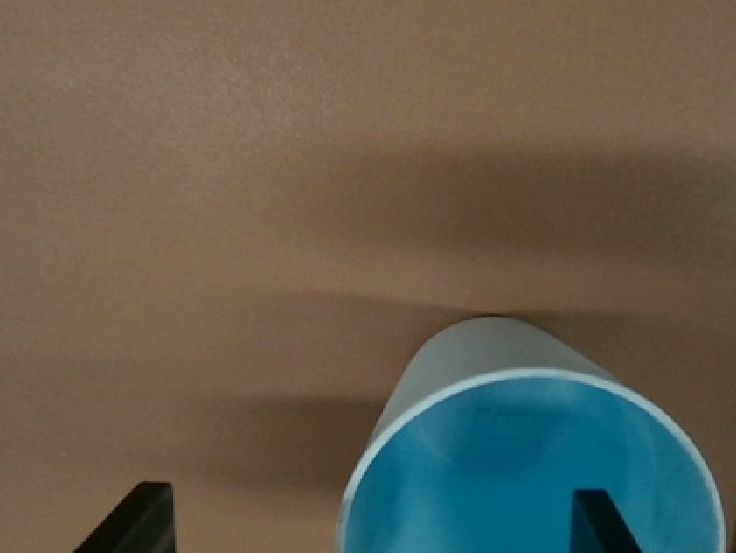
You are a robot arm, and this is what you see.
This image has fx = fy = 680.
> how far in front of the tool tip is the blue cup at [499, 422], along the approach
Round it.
5 cm more.
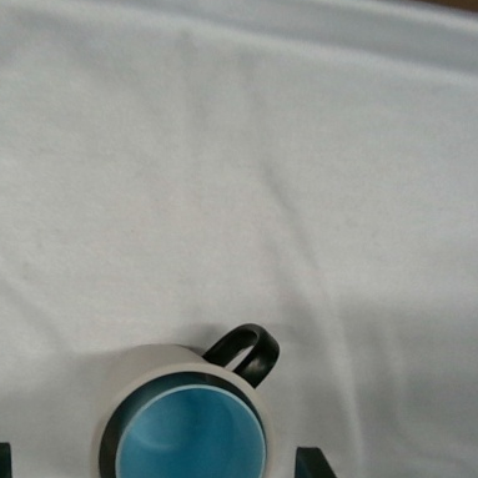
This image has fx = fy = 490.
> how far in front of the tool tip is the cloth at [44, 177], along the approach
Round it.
13 cm more.
